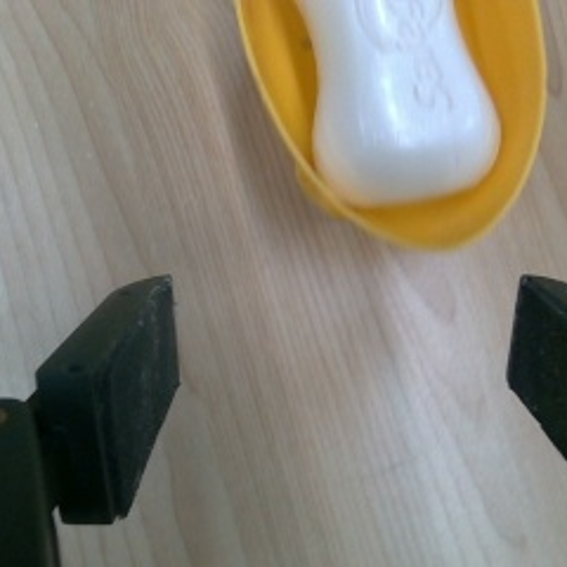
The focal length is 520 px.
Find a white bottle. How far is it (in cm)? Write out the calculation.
Location: (407, 124)
Endpoints: (316, 105), (486, 87)
Span in the image = √((486 − 316)² + (105 − 87)²) = 171 px
True span ≈ 4.5 cm
Depth = focal length × true span ÷ span in the image = 520 × 4.5 ÷ 171 = 13.7 cm
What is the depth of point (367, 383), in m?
0.182
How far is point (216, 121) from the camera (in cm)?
18.6
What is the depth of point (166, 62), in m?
0.187
